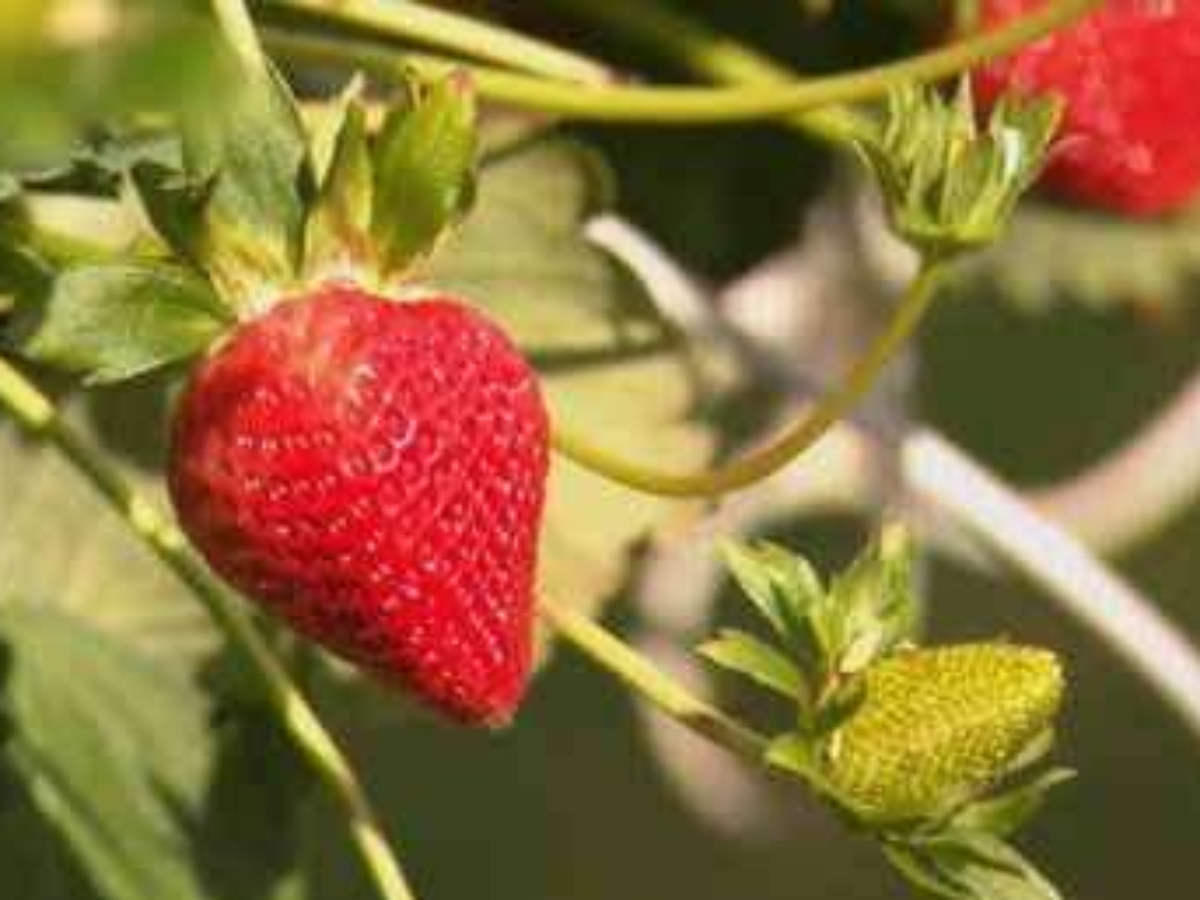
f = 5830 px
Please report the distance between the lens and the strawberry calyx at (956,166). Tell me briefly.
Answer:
It's about 58.2 cm away.
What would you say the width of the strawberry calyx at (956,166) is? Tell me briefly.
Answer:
Around 2.0 cm across.
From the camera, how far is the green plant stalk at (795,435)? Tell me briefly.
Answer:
58.3 cm, roughly.
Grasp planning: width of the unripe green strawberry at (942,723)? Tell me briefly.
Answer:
1.5 cm, roughly.
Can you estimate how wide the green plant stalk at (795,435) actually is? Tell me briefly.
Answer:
I'd say 0.2 cm.
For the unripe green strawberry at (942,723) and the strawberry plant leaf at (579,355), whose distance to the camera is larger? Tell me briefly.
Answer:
The strawberry plant leaf is further away.
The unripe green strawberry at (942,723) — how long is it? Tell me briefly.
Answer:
2.5 cm or so.
